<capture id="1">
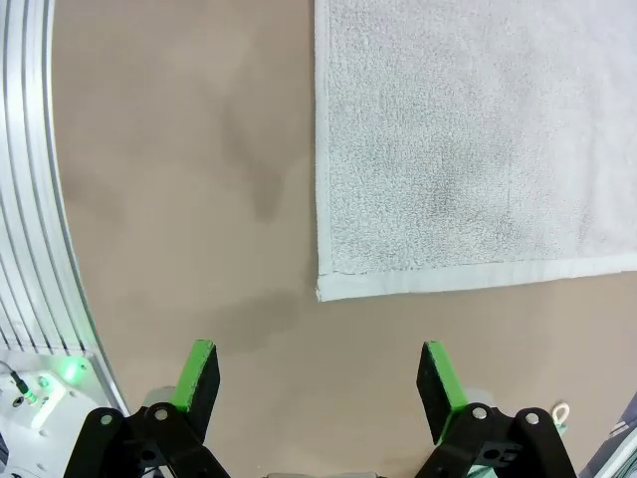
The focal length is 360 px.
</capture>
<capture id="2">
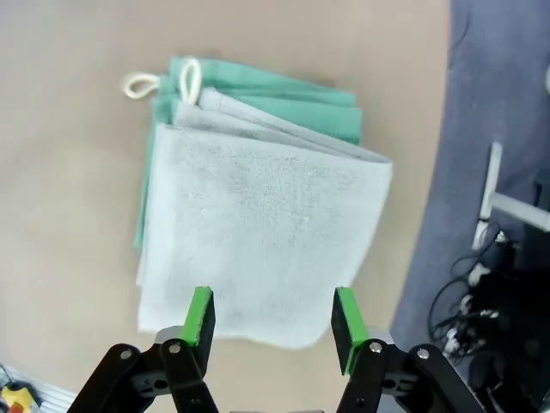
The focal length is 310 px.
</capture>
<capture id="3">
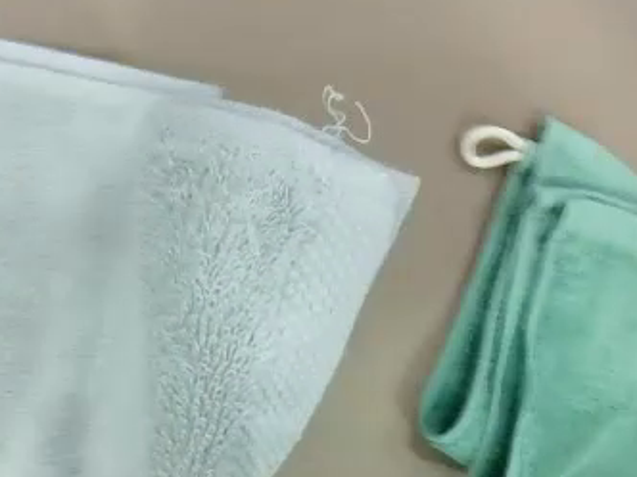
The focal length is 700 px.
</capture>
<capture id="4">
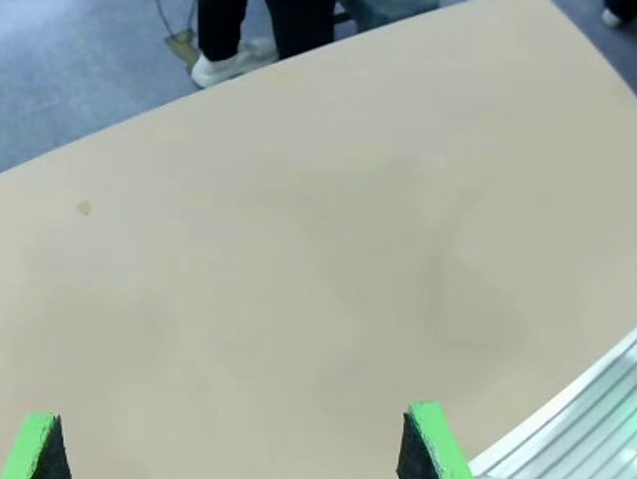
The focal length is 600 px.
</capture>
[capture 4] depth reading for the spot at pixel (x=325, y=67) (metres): 0.885
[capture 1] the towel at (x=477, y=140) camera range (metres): 0.177
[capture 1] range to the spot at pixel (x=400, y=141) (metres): 0.175
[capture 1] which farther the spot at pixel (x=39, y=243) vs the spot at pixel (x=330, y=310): spot at pixel (x=39, y=243)
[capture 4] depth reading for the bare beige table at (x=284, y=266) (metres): 0.733
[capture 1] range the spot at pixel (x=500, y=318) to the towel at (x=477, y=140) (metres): 0.125
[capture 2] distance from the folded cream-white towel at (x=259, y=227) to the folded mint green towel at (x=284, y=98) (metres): 0.102
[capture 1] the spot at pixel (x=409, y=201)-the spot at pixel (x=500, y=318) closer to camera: spot at pixel (x=409, y=201)
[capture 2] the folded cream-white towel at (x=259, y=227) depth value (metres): 0.243
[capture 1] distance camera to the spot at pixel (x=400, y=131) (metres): 0.172
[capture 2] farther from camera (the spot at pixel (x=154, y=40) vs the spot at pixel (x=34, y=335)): spot at pixel (x=34, y=335)
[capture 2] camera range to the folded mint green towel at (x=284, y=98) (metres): 0.229
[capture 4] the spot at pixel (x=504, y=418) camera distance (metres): 0.700
